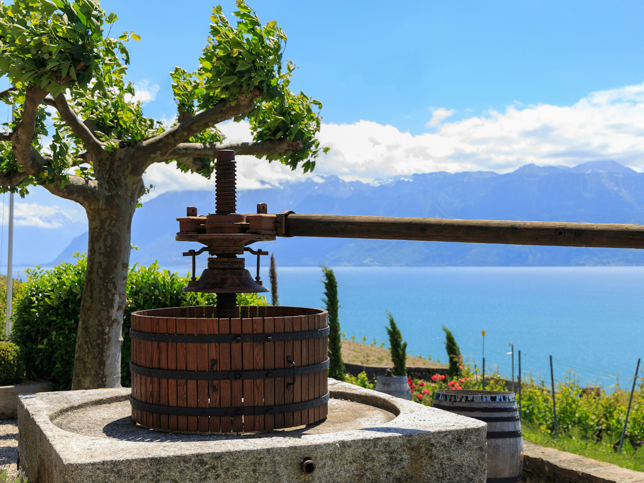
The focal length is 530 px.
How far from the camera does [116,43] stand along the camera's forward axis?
692cm

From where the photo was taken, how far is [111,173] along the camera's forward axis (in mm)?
7527

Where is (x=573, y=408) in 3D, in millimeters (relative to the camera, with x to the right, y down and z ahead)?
(4170, 2769, 8844)

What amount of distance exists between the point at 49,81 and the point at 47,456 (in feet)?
11.7

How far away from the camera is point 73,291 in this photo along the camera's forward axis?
880 centimetres

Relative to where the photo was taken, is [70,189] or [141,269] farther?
[141,269]

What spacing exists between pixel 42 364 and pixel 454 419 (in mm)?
7535

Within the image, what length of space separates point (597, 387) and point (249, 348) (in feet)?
32.4

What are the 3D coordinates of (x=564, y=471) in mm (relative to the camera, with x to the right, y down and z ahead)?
(2503, 2379, 5500)

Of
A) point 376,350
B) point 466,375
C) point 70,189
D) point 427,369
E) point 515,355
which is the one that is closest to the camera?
point 70,189

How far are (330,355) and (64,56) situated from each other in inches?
356

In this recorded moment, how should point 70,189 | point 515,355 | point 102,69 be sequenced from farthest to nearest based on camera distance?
point 515,355 > point 70,189 > point 102,69

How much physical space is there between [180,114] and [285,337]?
5.32m

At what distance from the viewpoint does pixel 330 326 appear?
12.7 m

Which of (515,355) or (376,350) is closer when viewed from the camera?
(376,350)

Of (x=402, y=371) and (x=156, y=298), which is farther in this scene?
(x=402, y=371)

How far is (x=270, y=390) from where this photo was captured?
4.11 metres

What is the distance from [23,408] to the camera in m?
4.99

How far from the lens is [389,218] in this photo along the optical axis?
159 inches

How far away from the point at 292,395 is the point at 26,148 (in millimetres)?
4556

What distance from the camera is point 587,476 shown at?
17.3ft

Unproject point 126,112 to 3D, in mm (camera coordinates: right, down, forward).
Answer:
(-2993, -1970, 8141)

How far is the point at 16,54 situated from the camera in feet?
17.4
